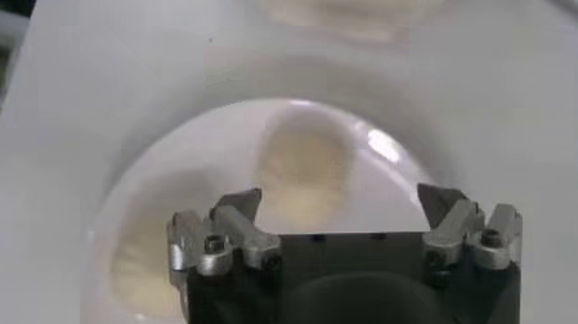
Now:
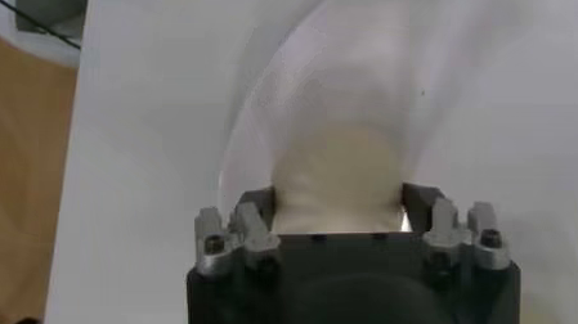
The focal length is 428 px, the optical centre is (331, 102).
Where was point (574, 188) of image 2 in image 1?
hidden
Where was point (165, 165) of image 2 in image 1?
[42, 235]
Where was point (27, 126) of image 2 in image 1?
out of view
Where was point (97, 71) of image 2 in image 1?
out of view
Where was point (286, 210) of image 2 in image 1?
[121, 275]
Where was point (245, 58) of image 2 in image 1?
[117, 157]
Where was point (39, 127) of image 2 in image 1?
out of view
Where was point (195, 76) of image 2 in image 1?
[76, 168]
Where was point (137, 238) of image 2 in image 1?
[8, 294]
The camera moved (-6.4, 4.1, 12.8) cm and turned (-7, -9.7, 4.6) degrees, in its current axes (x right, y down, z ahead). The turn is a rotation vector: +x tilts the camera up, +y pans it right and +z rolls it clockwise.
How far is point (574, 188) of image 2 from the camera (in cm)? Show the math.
Same point in image 1: hidden, so can't triangulate
Depth ≈ 25.6 cm
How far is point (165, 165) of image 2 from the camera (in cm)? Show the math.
Same point in image 1: (42, 235)
Lens distortion: small
Corrected for the turn = (42, 235) rotated by (7, 9.7, -4.6) degrees = (152, 188)
Disparity in y = 188 − 165 = 23 px
Pixels from centre = 188 − 102 = 86 px
Depth = (focal length × move down − pixels from centre × move ahead) / disparity = (428 × 4.1 − 86 × 12.8) / 23 = (1754.8 − 1100.8) / 23 = 654 / 23 = 28.4 cm
